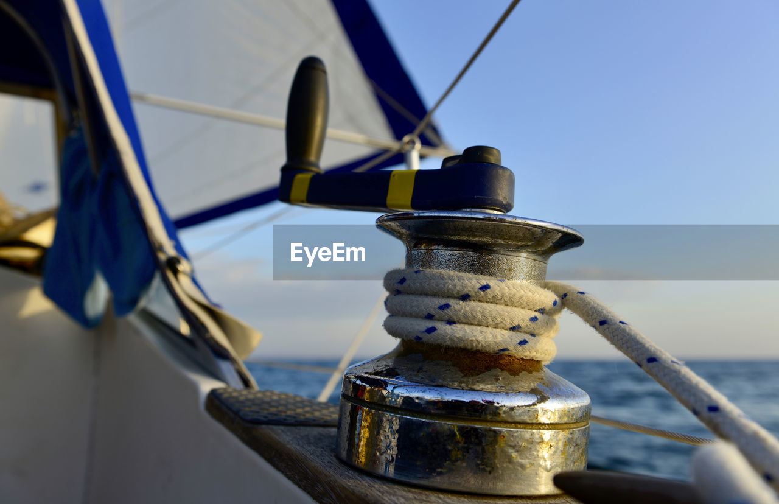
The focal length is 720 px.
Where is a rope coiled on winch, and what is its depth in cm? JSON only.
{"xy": [473, 313], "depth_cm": 37.7}
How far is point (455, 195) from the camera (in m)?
0.396
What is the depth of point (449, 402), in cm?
35.9
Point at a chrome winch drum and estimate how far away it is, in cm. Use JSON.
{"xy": [467, 386], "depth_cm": 36.7}
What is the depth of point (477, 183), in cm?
39.2
